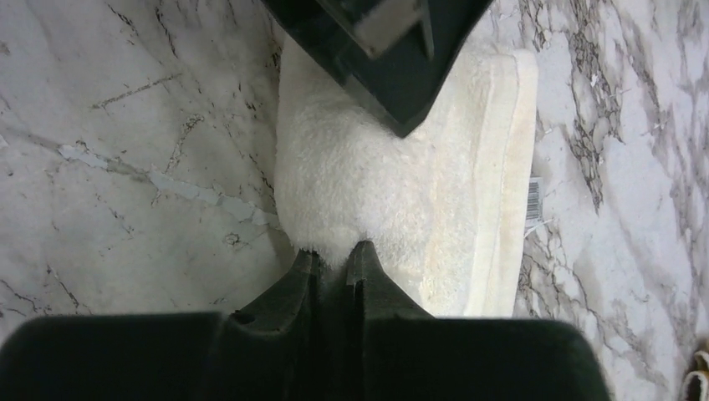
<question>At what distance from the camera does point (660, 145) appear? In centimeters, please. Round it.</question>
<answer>29</answer>
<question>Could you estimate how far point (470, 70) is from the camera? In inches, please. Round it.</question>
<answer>7</answer>
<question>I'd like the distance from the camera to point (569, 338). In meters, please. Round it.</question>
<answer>0.03</answer>
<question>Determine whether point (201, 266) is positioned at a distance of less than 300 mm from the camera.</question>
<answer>Yes.</answer>
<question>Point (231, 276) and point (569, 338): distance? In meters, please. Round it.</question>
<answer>0.14</answer>
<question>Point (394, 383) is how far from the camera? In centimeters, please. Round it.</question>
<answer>3</answer>
